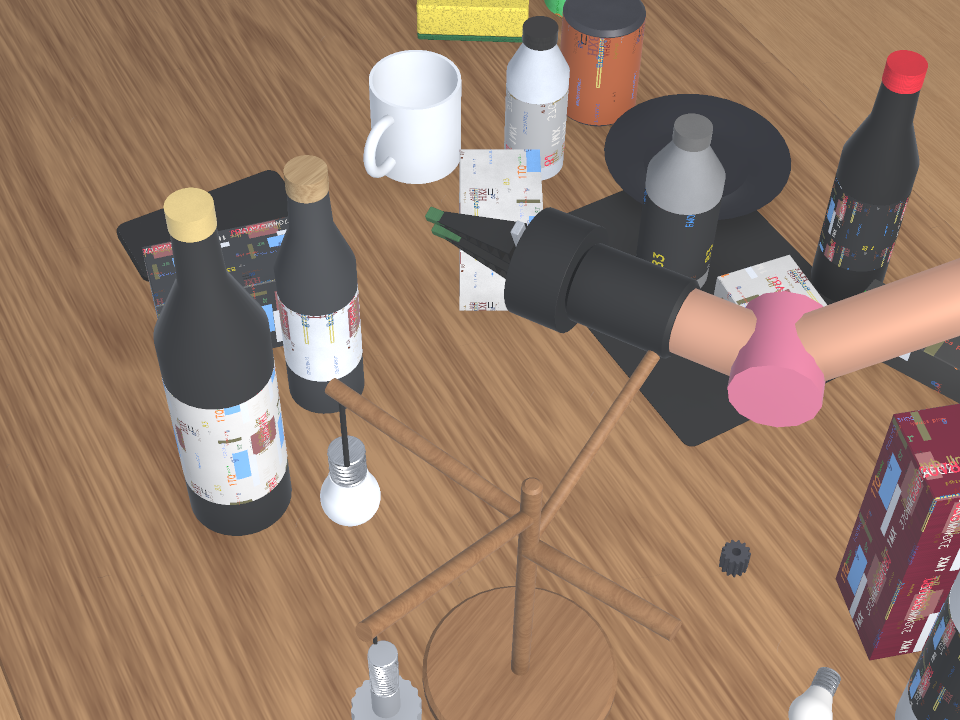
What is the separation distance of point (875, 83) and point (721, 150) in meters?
1.453

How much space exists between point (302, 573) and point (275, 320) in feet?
0.722

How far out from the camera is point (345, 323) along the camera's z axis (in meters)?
1.143

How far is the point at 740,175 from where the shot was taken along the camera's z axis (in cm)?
138.6

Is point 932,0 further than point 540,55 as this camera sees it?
Yes

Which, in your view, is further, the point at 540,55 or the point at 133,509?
the point at 540,55

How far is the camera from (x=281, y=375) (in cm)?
123.6

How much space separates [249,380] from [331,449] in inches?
2.79

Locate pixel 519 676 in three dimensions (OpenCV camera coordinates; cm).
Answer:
(2.7, 21.5, 105.0)

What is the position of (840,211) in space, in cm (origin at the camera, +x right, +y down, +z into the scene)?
(28.7, -11.8, 122.9)

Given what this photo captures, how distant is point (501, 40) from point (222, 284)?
624mm

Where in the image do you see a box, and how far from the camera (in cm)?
(906, 534), 97.9 cm

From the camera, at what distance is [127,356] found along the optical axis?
4.091 ft

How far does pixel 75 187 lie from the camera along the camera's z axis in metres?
1.372

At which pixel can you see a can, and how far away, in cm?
[602, 57], 136.7 cm

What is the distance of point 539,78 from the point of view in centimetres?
130.1

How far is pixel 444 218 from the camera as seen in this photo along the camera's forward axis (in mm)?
1094

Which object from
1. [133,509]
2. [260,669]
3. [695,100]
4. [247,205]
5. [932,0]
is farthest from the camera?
[932,0]

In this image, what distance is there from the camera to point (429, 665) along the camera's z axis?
1.055 metres
